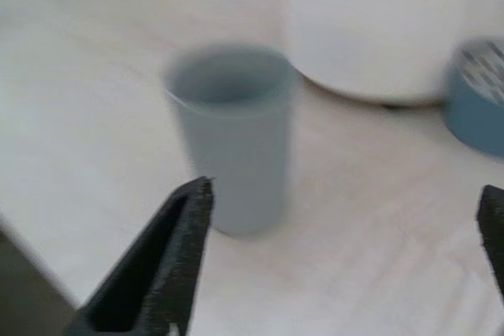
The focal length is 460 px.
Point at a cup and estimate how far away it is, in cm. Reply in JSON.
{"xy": [233, 138], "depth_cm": 29.7}
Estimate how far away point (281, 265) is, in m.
0.338
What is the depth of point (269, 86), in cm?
32.9
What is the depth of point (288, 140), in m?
0.324
